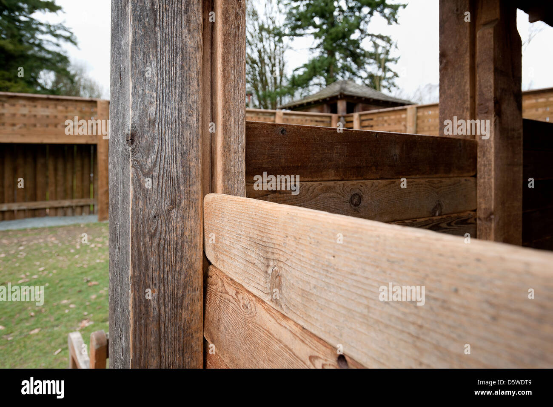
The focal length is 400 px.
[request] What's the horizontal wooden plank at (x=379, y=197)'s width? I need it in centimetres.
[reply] 21.2 centimetres.
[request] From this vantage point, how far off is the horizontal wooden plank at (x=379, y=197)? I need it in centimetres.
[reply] 208.9 centimetres.
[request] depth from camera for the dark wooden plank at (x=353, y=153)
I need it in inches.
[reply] 78.7 inches.
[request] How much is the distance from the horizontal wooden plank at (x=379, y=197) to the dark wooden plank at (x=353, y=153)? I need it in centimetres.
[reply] 28.1 centimetres.
